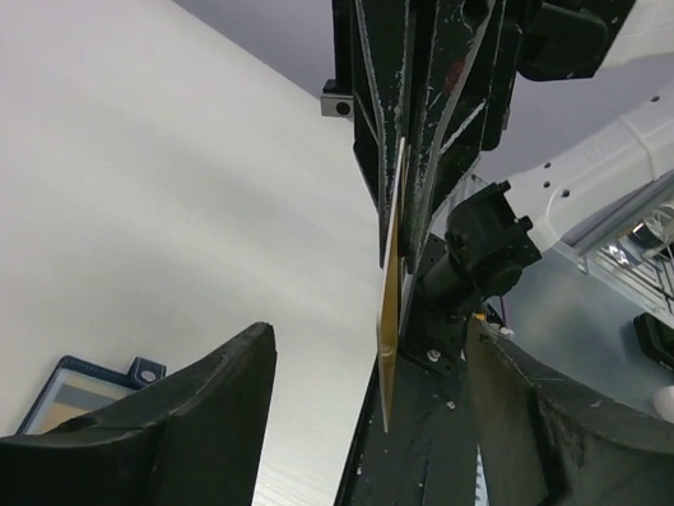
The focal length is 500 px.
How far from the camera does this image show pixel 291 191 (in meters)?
0.569

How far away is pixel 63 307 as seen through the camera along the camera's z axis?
14.43 inches

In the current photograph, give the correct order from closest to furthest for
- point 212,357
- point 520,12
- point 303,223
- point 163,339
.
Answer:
point 212,357, point 520,12, point 163,339, point 303,223

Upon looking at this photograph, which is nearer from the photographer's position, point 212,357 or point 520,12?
point 212,357

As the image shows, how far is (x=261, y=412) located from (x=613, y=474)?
0.095 meters

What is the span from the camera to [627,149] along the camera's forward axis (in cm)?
41.1

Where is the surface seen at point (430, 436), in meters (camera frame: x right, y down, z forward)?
(0.085, 0.167, 0.444)

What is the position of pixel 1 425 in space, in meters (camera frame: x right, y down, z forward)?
(-0.202, 0.104, 0.306)

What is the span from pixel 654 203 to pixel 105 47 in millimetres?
777

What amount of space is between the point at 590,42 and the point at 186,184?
37.3 cm

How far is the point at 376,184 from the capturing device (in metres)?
0.188

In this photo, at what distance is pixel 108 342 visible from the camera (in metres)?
0.366

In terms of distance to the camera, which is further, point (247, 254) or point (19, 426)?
point (247, 254)

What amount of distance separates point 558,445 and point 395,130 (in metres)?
0.104

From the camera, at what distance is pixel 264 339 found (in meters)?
0.136

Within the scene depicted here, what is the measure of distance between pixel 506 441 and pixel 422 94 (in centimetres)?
10.3

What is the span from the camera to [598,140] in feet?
1.410

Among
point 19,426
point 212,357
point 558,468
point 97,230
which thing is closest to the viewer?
point 558,468

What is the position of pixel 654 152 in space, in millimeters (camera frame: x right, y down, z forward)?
(264, -84, 398)

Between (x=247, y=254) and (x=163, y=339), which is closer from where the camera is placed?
(x=163, y=339)

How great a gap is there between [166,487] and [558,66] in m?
0.275

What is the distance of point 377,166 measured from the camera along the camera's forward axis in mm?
192

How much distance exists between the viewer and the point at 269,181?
1.841ft
